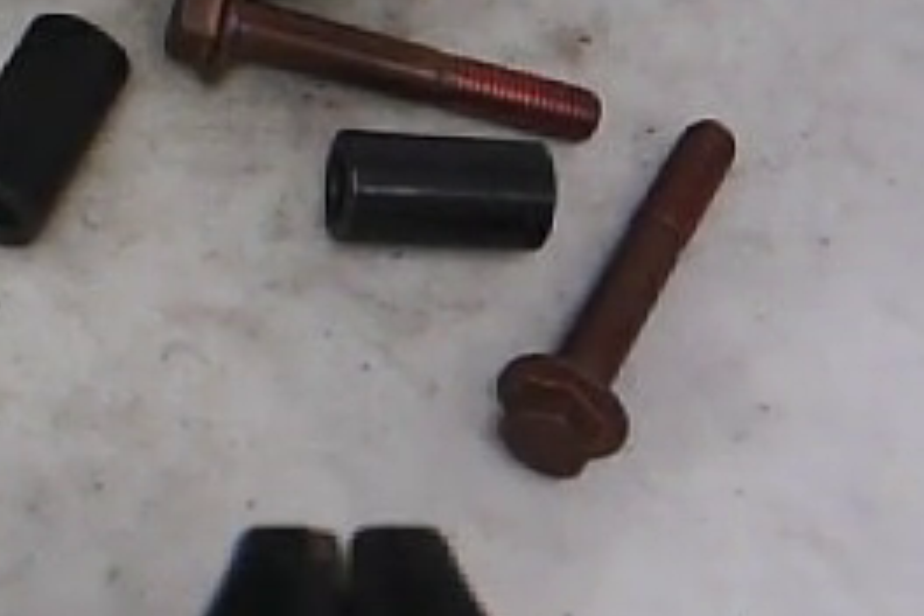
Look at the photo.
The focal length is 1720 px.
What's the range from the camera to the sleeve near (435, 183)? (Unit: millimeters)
I'd say 267 millimeters.

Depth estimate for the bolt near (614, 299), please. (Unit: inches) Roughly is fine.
Looks like 11 inches.

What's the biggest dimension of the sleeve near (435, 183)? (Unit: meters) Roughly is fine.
Around 0.04 meters long.

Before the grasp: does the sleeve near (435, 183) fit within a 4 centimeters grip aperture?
Yes

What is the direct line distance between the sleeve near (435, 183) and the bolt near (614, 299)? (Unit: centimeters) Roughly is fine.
approx 3 centimeters

